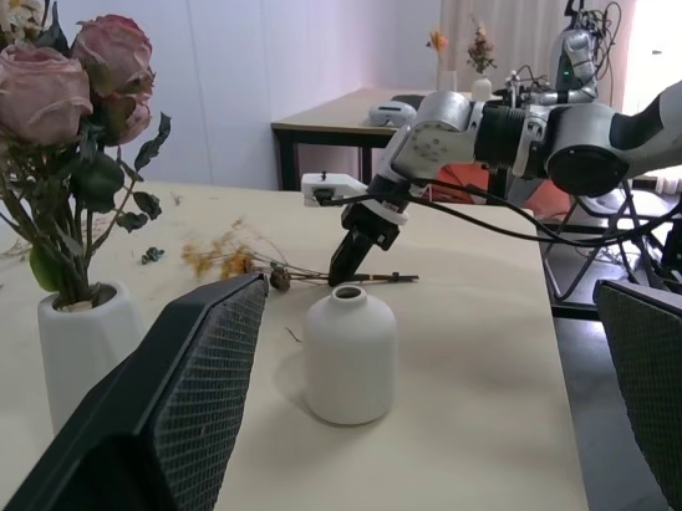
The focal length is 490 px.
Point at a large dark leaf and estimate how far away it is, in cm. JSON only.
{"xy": [147, 203], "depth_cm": 28.5}
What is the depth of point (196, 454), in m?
0.069
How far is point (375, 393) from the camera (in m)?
0.355
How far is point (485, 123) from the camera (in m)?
0.442
